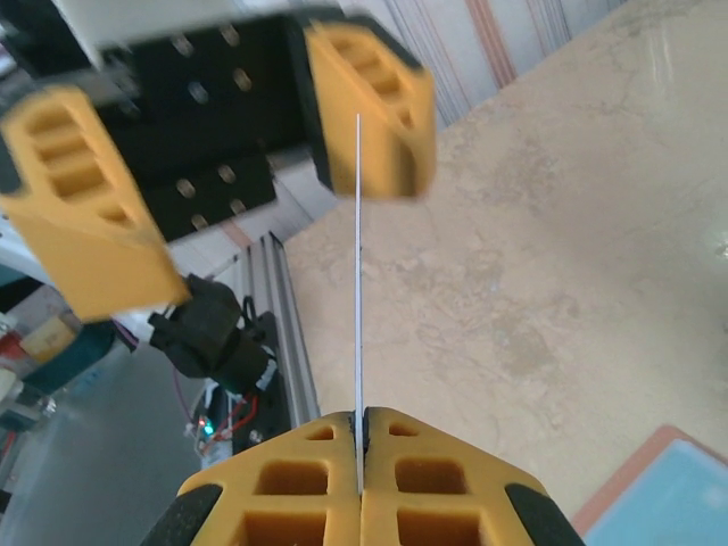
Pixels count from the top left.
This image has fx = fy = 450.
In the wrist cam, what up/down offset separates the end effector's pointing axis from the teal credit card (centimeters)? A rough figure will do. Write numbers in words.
Down by sixteen centimetres
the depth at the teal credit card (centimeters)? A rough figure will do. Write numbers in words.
Twenty-five centimetres
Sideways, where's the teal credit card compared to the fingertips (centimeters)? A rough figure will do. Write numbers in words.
Right by eighteen centimetres
